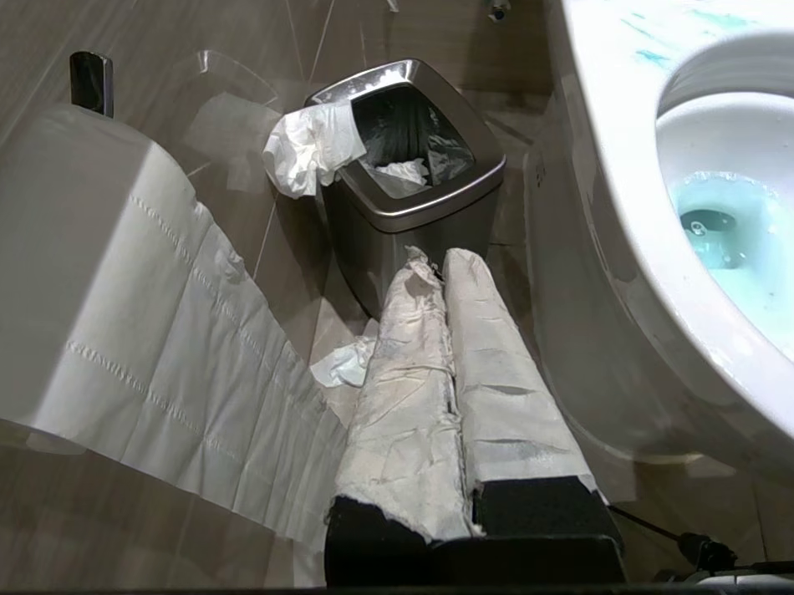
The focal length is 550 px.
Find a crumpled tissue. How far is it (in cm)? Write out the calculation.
Location: (307, 148)
Opposite edges: (265, 166), (359, 134)
Apparent size = sqrt((359 - 265)**2 + (166 - 134)**2) = 99 px
Real size ~ 10.7 cm
Depth = focal length * real size / apparent size = 550 * 10.7 / 99 = 59.4 cm
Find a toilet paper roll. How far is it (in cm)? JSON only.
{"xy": [18, 268], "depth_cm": 16.4}
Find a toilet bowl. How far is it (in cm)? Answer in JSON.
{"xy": [603, 201], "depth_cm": 43.3}
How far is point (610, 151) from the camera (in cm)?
44.1
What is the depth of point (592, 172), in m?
0.453
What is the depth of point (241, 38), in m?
0.462
